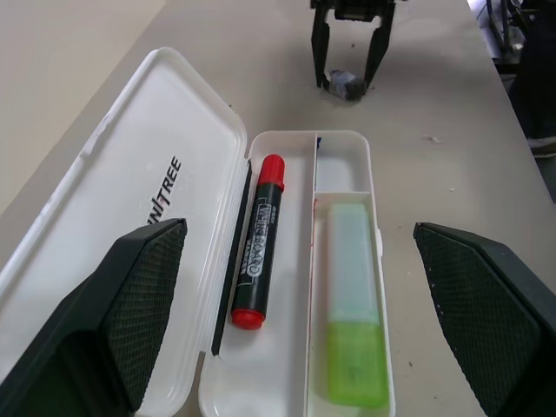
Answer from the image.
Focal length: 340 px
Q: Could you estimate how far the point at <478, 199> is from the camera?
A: 213 mm
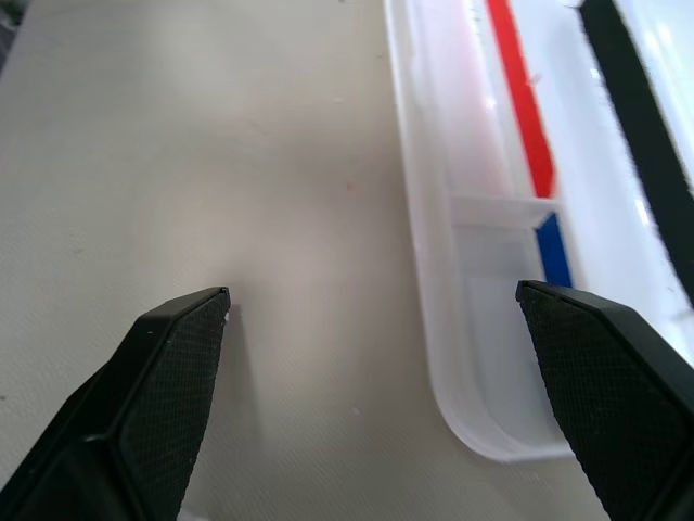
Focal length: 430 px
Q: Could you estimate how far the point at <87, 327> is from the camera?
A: 98 mm
